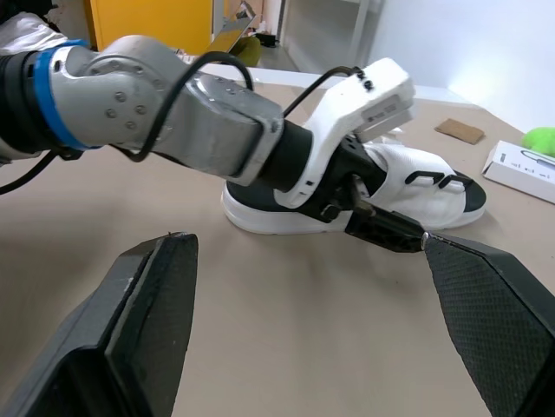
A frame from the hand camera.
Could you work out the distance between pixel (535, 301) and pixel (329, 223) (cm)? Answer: approx. 22.7 centimetres
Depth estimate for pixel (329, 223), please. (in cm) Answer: approx. 29.0 centimetres
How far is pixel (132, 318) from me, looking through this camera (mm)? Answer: approx. 60 millimetres
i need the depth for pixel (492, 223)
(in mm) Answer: approx. 351 millimetres
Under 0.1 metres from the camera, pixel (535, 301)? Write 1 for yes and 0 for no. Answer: 1
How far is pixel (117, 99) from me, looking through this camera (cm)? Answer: approx. 18.6 centimetres
